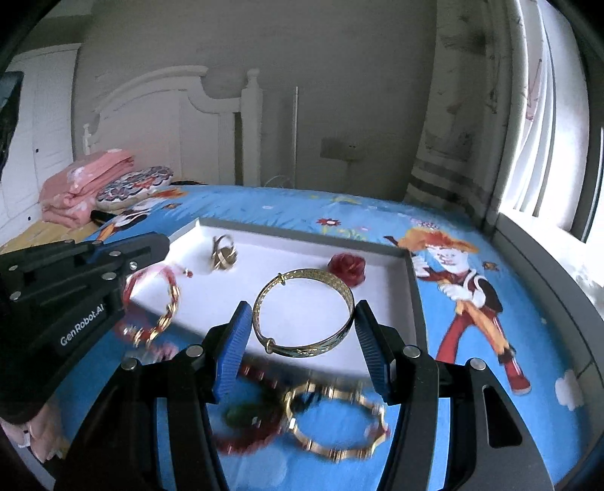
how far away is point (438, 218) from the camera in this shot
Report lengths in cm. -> About 45.4 centimetres.
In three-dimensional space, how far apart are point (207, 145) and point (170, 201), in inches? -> Around 25.6 inches.
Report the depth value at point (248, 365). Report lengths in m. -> The depth is 0.155 metres.
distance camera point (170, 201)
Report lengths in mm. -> About 462 millimetres.
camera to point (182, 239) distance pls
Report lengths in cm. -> It's roughly 29.0 centimetres from the lens.
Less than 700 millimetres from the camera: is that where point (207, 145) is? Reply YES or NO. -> NO.
